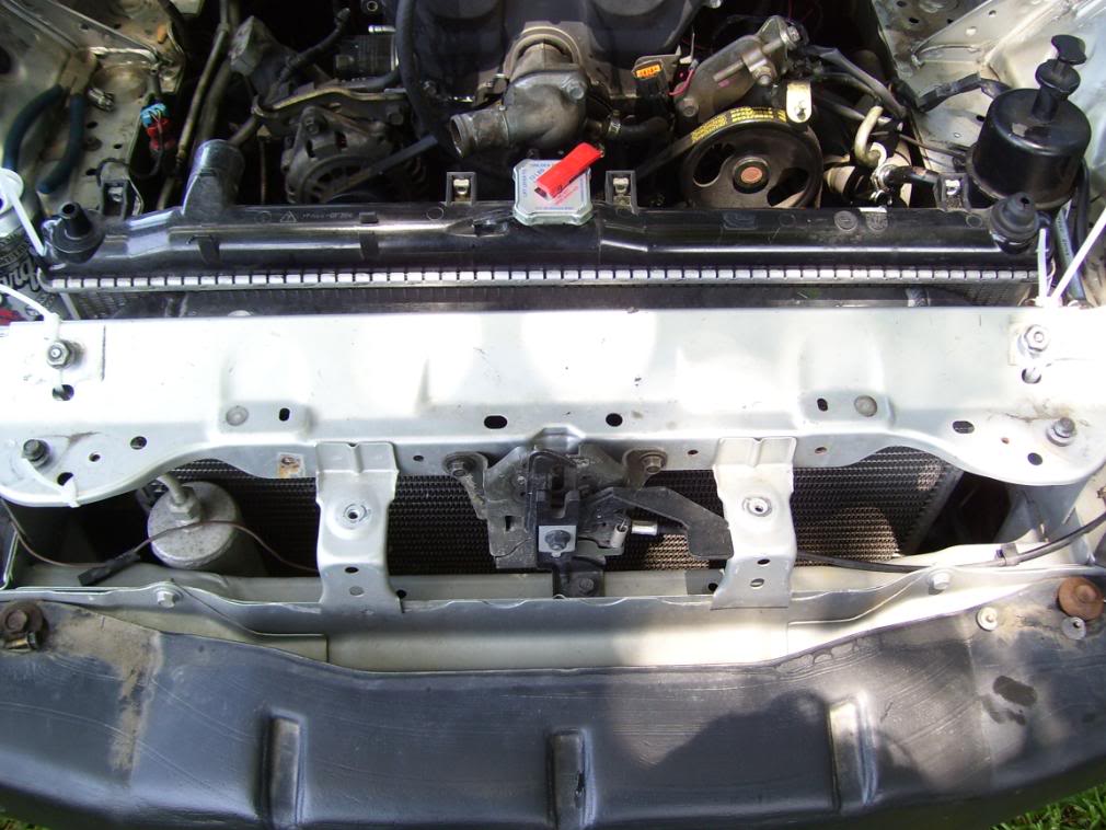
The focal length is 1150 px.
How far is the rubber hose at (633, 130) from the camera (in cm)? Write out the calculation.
Endpoints: (606, 131), (668, 128)
True size ≈ 5.3 cm
Apparent size = √((668 − 606)² + (131 − 128)²) = 62 px
Distance from the camera = focal length × true size / apparent size = 1150 × 5.3 / 62 = 98.3 cm
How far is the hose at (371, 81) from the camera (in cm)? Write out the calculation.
Endpoints: (348, 89), (399, 72)
True size ≈ 4.9 cm
Apparent size = √((399 − 348)² + (89 − 72)²) = 54 px
Distance from the camera = focal length × true size / apparent size = 1150 × 4.9 / 54 = 104.4 cm
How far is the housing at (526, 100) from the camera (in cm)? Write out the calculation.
Endpoints: (461, 155), (571, 55)
True size ≈ 12.2 cm
Apparent size = √((571 − 461)² + (155 − 55)²) = 149 px
Distance from the camera = focal length × true size / apparent size = 1150 × 12.2 / 149 = 94.2 cm
